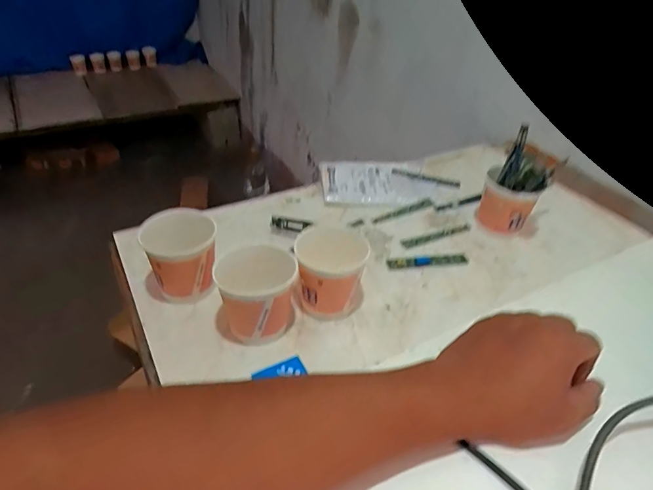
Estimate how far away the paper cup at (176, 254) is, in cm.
43.4
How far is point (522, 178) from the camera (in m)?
0.503
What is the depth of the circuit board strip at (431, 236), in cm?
54.9
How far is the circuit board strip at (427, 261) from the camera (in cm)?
50.6
